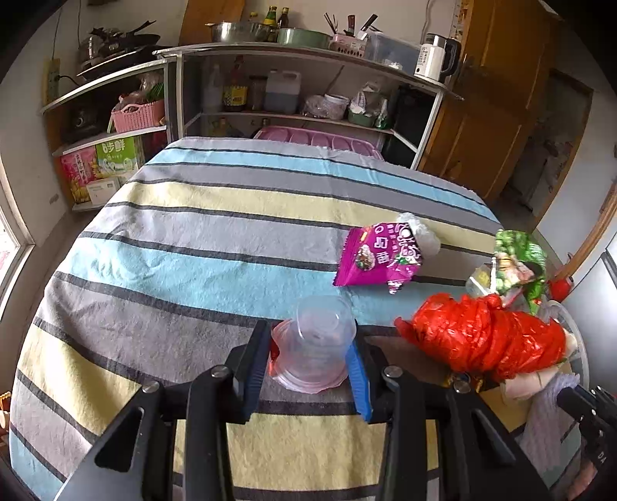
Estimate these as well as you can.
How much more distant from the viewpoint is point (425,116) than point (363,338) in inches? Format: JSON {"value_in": 31.2}
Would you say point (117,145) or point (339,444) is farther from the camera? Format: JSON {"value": "point (117,145)"}
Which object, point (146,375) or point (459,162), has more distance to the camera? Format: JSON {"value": "point (459,162)"}
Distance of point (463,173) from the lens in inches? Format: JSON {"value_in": 42.8}
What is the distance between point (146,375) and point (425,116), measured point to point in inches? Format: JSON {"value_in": 51.8}
